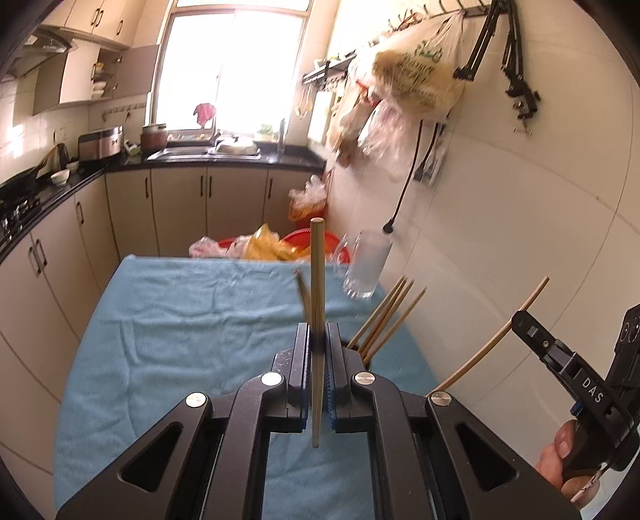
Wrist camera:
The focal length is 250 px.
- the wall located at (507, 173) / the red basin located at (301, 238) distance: 83.2 cm
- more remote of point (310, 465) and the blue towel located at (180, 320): the blue towel located at (180, 320)
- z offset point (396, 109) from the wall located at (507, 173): 16.7 cm
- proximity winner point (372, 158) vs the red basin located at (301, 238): point (372, 158)
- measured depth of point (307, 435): 30.0 cm
